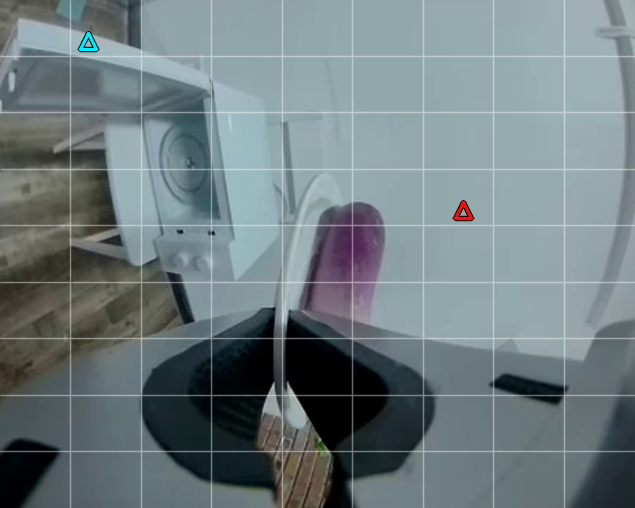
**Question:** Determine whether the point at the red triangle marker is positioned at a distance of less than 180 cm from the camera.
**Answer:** yep

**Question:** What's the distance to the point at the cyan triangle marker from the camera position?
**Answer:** 11.5 cm

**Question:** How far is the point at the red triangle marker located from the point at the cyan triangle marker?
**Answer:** 96.6 cm

